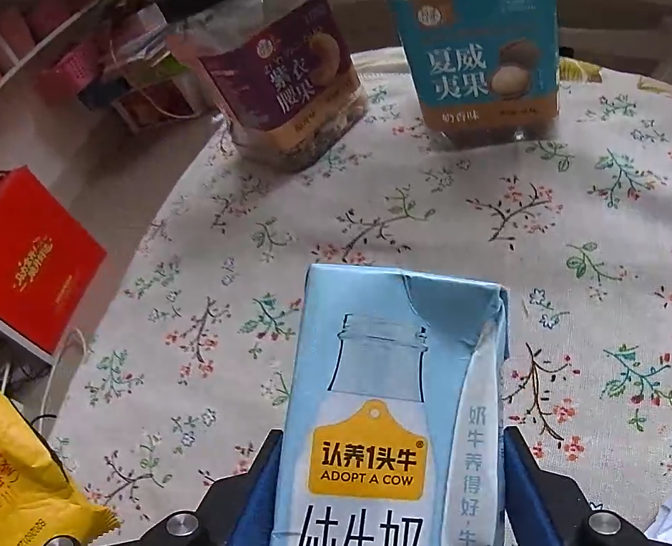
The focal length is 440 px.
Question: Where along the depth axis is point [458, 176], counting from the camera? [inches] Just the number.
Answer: 10.6

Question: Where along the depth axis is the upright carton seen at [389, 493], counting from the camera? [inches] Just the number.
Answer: 3.3

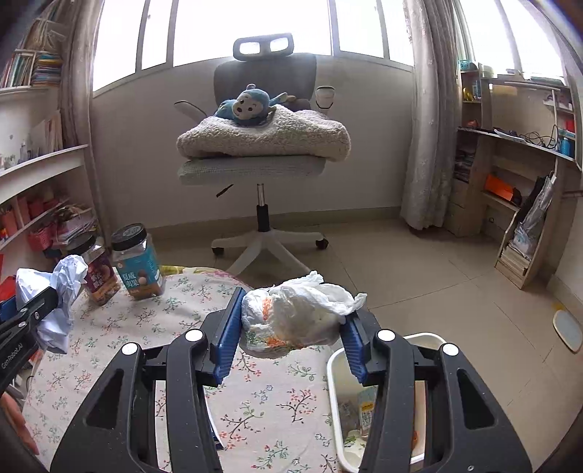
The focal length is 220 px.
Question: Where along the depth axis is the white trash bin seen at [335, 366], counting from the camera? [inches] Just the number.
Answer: 12.5

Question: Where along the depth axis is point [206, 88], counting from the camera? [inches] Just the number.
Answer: 38.5

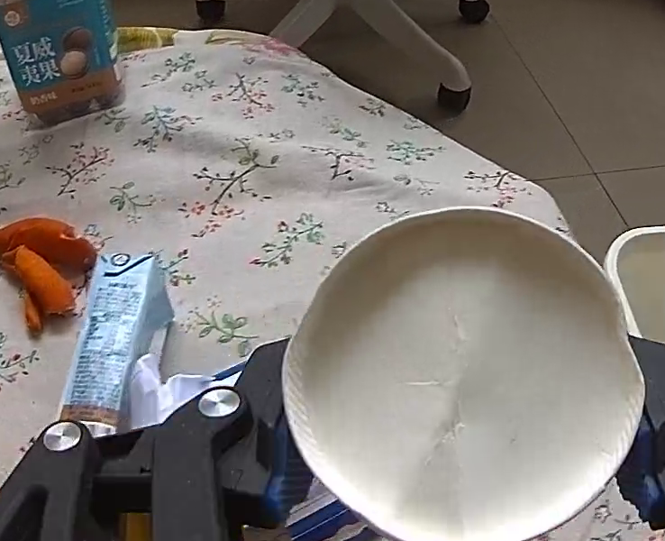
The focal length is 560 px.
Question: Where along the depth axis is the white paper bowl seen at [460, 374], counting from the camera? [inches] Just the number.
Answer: 3.2

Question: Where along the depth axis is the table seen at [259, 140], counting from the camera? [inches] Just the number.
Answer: 15.3

